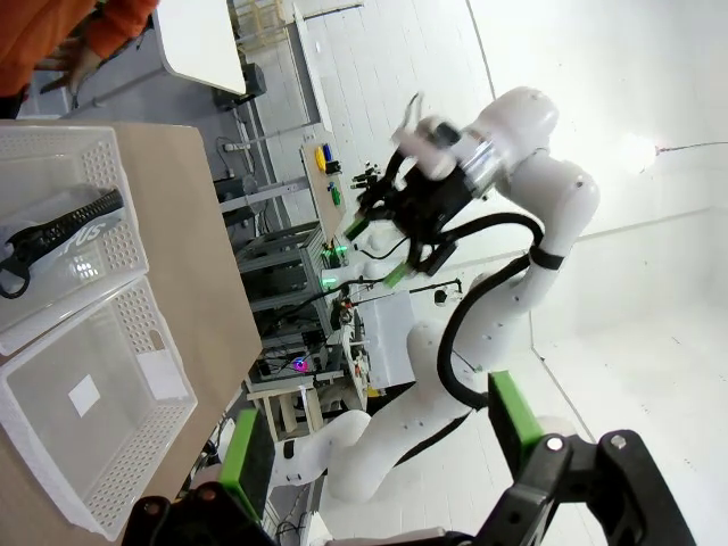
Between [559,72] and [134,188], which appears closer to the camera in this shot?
[134,188]

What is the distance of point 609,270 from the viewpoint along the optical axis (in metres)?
3.865

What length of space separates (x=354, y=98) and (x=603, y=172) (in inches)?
100.22

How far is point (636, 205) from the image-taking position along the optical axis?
3604mm

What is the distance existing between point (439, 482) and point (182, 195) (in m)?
2.822

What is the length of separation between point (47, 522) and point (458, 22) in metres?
4.149

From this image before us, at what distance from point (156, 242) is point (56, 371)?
1.101ft

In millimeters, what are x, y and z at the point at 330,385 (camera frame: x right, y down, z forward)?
(-260, 798, 3041)

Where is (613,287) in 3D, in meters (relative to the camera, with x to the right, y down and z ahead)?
(2.690, 0.087, 3.915)

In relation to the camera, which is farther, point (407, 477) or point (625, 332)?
point (625, 332)

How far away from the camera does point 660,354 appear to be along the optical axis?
130.26 inches

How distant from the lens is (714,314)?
340.8 cm

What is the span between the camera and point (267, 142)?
3687 mm

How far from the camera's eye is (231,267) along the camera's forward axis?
0.985 metres

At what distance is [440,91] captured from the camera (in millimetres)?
3483

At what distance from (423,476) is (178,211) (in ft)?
9.367

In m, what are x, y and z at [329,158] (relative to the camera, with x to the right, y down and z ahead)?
(-0.232, -0.786, 2.614)

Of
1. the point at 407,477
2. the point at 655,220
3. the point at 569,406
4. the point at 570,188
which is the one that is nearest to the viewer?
the point at 570,188

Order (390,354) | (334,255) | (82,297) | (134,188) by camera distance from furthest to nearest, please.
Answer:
1. (334,255)
2. (390,354)
3. (134,188)
4. (82,297)

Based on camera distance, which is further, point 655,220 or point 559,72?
point 655,220

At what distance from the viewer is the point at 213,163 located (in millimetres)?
2874

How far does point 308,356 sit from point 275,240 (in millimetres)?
844

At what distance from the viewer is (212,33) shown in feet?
3.485
